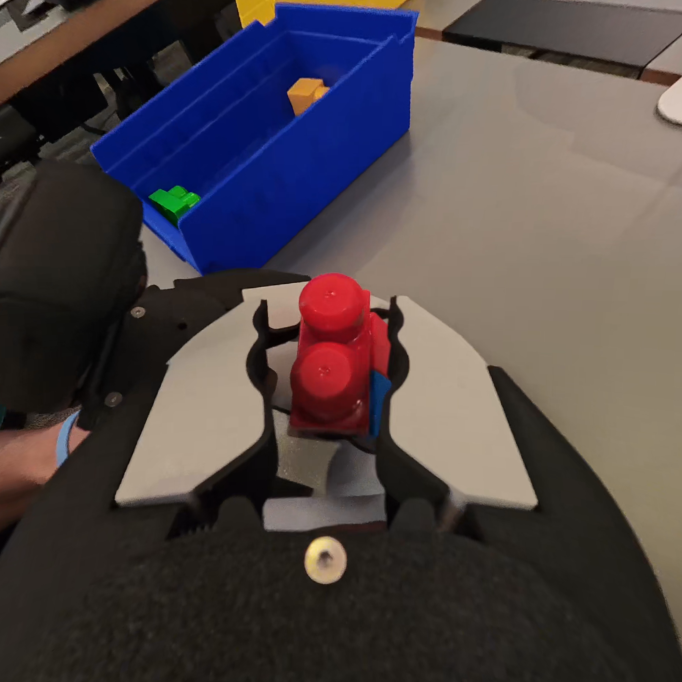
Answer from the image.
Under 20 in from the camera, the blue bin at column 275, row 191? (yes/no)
yes
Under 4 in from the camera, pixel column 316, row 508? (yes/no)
no
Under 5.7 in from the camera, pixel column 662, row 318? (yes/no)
no
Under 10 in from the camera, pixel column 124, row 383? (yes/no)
yes
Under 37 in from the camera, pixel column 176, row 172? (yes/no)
yes
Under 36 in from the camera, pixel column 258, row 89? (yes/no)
yes
